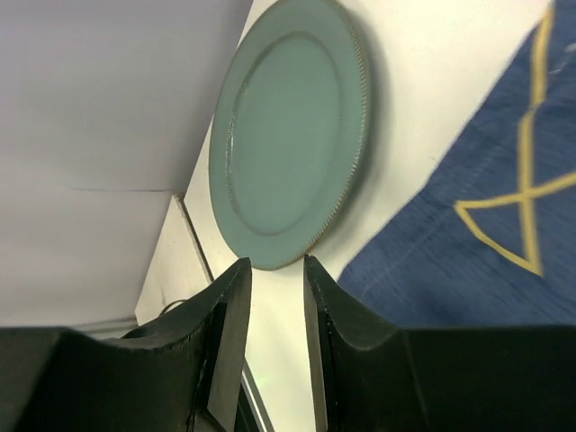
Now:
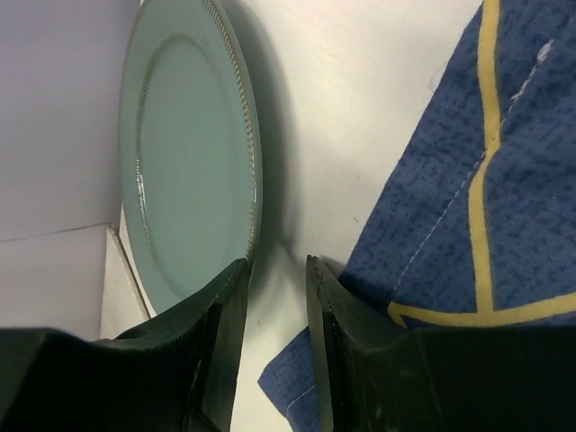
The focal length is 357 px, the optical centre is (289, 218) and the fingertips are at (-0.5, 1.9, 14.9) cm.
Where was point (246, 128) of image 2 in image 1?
[361, 101]
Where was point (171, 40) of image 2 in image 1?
[288, 37]
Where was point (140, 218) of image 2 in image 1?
[224, 174]
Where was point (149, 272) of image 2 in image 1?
[228, 218]
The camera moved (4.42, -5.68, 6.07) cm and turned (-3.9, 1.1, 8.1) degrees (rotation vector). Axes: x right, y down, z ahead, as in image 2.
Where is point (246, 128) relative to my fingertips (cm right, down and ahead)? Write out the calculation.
In image 1: (361, 101)
Lens distortion: small
With the camera's turn undone = (361, 101) rotated by (3.9, -1.1, -8.1) degrees = (336, 65)
Parallax in x = 336 - 246 = 90 px
Pixels from centre = 336 - 289 = 47 px
Depth = (focal length * move right - pixels from centre * move ahead) / parallax = (357 * 4.42 - 47 * 6.07) / 90 = (1577.94 - 285.29) / 90 = 1292.65 / 90 = 14.4 cm
Right of the camera = (x - centre x) * depth / focal length = (246 - 289) * 14.4 / 357 = -1.7 cm
Down from the camera = (y - centre y) * depth / focal length = (128 - 218) * 14.4 / 357 = -3.6 cm
Offset = (right, down, depth) - fingertips = (-1.7, -3.6, 14.4) - (-0.5, 1.9, 14.9) = (-1.2, -5.5, -0.5) cm
Would closing now pinch that exact spot? no
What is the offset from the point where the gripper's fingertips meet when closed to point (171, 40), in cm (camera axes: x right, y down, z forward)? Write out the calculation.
In image 1: (288, 37)
Lens distortion: small
With the camera's turn undone = (288, 37) rotated by (3.9, -1.1, -8.1) degrees = (253, 8)
Parallax in x = 253 - 171 = 82 px
Pixels from centre = 253 - 289 = -36 px
Depth = (focal length * move right - pixels from centre * move ahead) / parallax = (357 * 4.42 - (-36) * 6.07) / 82 = (1577.94 - (-218.52)) / 82 = 1796.46 / 82 = 21.9 cm
Right of the camera ~ -7.4 cm
Down from the camera ~ -11.0 cm
Offset = (right, down, depth) - fingertips = (-7.4, -11.0, 21.9) - (-0.5, 1.9, 14.9) = (-6.9, -12.9, 7.0) cm
Would closing now pinch that exact spot? no
